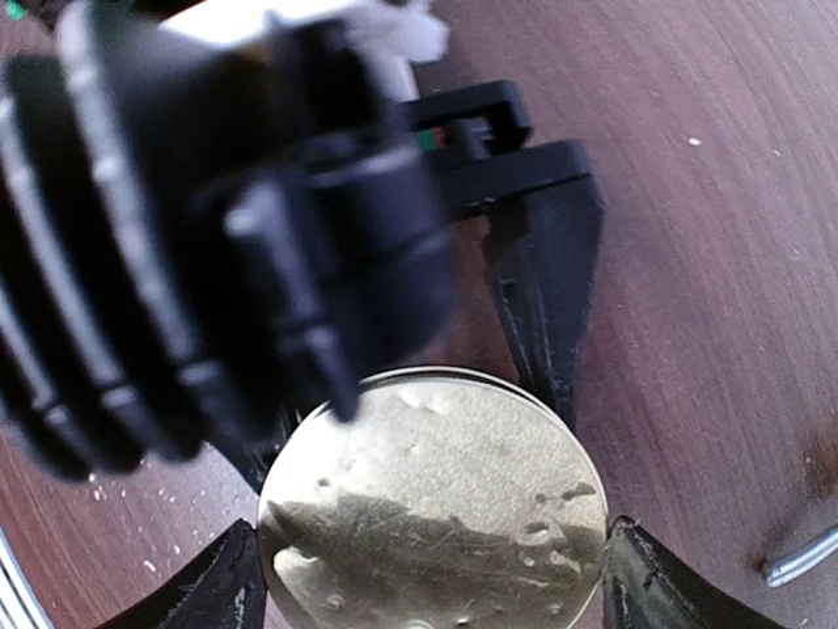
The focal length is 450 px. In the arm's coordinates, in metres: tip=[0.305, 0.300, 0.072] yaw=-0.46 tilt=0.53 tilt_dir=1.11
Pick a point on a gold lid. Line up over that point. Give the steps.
Gold lid: pixel (449, 510)
Going straight down, the gripper lands at: (432, 549)
Gap right in the picture ≈ 0.004 m
Gap up in the picture ≈ 0.011 m
Picture right, in the arm's axes = (cos(yaw), sin(yaw)) = (cos(-0.46), sin(-0.46)) = (0.896, -0.444)
Picture up, in the arm's axes = (-sin(yaw), cos(yaw)) = (0.444, 0.896)
Move = gap right × picture right + gap up × picture up = 0.004 × (0.896, -0.444) + 0.011 × (0.444, 0.896) = (0.008, 0.008) m
Target = tip + move = (0.305, 0.300) + (0.008, 0.008) = (0.313, 0.308) m
Distance to move = √(0.008² + 0.008²) = 0.011 m
Lined up before moving (within 0.02 m)? 0.011 < 0.02, so yes
